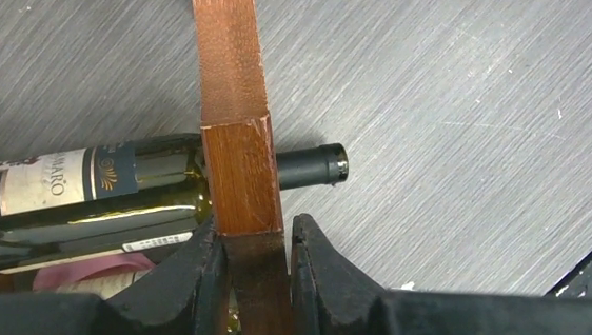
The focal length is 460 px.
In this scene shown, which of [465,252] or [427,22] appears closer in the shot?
[427,22]

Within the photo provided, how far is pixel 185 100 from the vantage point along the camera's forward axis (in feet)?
1.140

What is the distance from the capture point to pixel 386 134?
1.223 ft

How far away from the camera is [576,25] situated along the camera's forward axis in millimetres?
375

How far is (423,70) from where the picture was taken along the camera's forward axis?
366 mm

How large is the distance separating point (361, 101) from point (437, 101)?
62 mm

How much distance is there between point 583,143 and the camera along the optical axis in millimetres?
396

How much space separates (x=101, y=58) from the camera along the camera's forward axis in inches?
13.13

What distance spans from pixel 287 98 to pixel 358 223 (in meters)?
0.120

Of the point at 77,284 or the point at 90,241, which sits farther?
the point at 77,284

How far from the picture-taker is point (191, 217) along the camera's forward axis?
27.9cm

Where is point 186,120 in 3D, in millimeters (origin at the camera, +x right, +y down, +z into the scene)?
(-85, -37, 351)

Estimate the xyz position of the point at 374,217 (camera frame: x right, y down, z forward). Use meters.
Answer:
(0.065, 0.042, 0.385)

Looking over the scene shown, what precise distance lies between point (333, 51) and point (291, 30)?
3.6 centimetres

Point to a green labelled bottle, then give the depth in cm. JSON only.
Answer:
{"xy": [61, 199], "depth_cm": 26.7}

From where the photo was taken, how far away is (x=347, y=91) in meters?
0.362

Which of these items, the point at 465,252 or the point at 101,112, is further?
the point at 465,252

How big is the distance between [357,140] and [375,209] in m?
0.060
